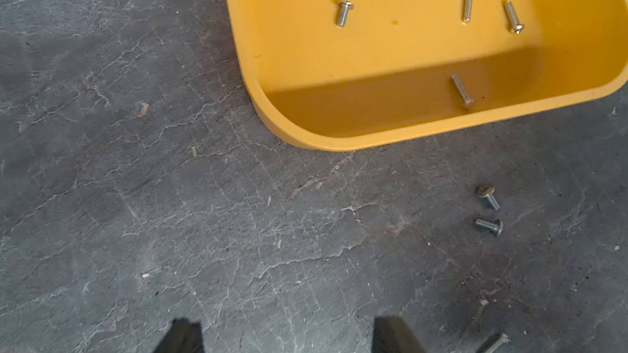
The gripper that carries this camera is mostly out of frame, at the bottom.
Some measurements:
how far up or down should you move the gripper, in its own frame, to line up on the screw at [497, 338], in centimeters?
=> The gripper should go 13.7 centimeters down.
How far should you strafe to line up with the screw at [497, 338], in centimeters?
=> Close to 13.3 centimeters to the right.
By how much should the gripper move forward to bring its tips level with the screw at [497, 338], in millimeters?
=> Still 100 millimeters.
